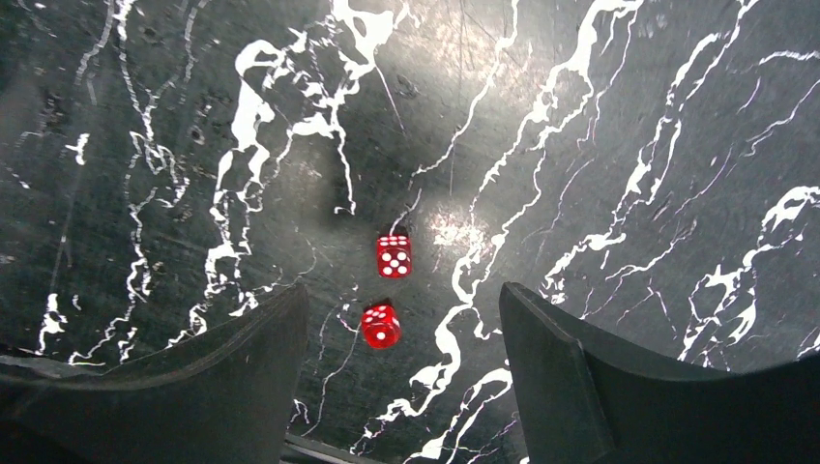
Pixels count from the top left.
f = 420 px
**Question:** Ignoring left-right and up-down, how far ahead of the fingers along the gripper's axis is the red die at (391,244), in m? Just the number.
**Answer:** 0.054

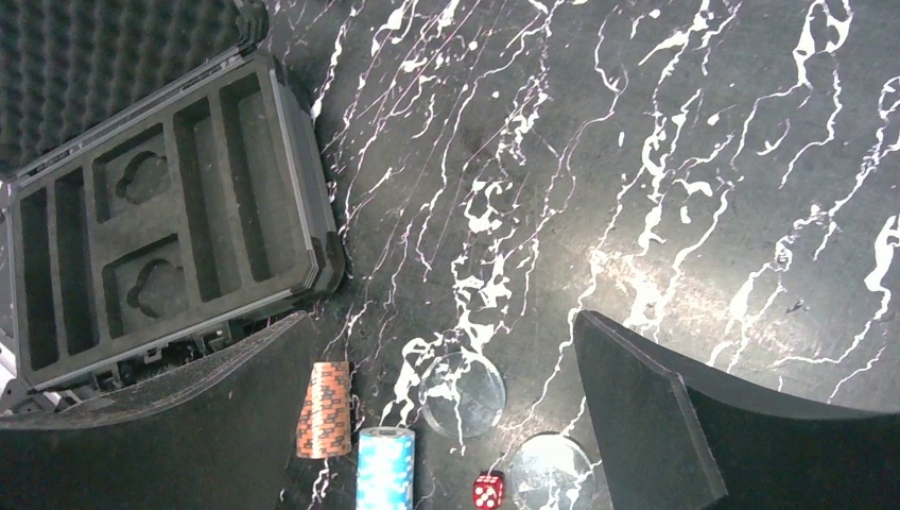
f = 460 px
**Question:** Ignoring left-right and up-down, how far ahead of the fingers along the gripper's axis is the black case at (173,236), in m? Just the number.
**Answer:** 0.184

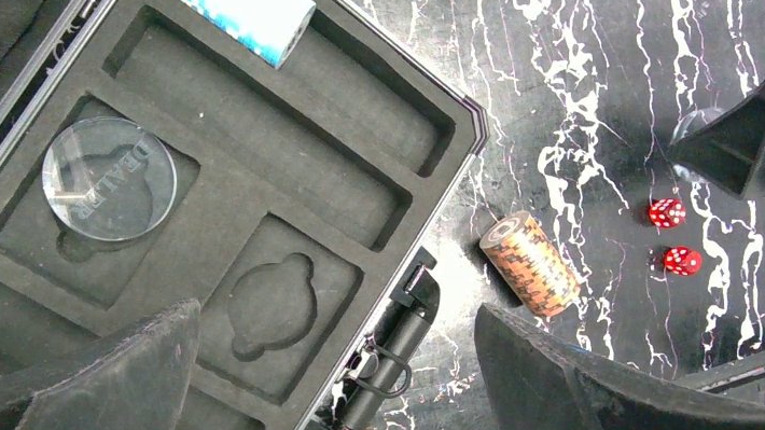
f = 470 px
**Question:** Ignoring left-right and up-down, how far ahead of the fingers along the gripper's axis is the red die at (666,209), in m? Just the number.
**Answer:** 0.178

